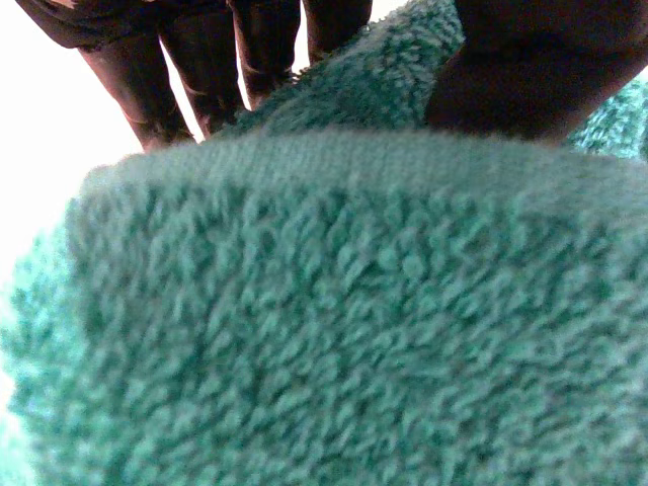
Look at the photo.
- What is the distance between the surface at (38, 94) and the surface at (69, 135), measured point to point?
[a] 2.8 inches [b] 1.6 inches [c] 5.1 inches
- [a] 2.8 inches
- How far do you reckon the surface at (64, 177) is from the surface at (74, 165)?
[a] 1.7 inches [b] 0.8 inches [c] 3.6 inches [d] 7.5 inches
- [b] 0.8 inches
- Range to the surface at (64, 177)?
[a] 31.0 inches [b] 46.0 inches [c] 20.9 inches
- [c] 20.9 inches
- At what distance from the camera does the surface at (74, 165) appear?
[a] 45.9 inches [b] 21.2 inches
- [b] 21.2 inches
